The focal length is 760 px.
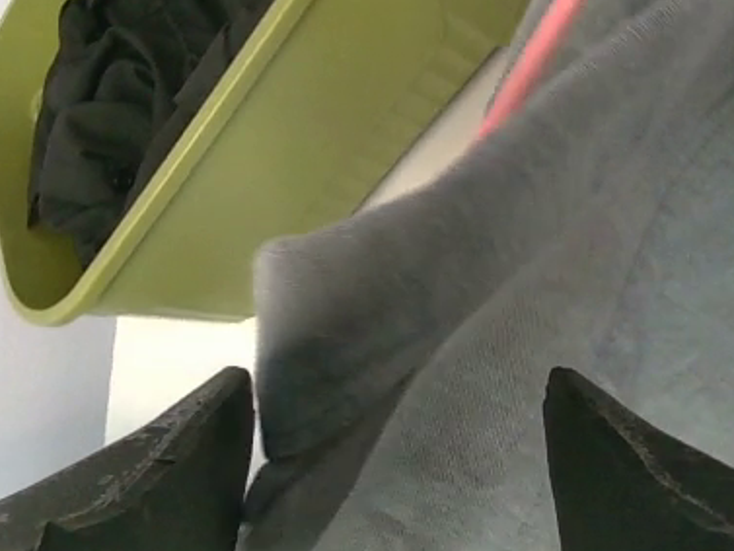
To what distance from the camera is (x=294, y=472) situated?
0.146 m

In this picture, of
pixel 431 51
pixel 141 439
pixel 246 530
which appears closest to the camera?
pixel 141 439

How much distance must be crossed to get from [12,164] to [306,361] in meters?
0.502

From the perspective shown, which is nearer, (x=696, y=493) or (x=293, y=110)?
(x=696, y=493)

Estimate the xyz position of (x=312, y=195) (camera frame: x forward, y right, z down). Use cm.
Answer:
(46.8, -3.3, -4.8)

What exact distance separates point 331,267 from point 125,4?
1.364ft

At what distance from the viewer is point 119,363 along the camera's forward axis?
0.717 meters

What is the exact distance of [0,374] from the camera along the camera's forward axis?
27.96 inches

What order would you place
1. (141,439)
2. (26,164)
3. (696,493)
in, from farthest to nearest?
(26,164) > (141,439) > (696,493)

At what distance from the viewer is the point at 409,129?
46.7cm

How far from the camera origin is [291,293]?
135 mm

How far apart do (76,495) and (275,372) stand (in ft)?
0.179

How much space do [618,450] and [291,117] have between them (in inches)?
13.06

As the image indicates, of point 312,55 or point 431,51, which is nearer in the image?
point 312,55

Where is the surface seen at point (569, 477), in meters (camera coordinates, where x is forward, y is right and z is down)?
(0.125, 0.034, 0.034)

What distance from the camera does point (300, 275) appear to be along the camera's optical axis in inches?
5.30

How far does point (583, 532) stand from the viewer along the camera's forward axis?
11.6 cm

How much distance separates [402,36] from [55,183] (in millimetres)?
224

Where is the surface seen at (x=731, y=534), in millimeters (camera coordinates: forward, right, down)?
(70, 35, 25)

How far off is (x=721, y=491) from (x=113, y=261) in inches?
14.88

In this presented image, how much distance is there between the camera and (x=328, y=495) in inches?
5.83

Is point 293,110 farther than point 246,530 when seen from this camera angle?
Yes

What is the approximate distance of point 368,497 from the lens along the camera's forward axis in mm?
152
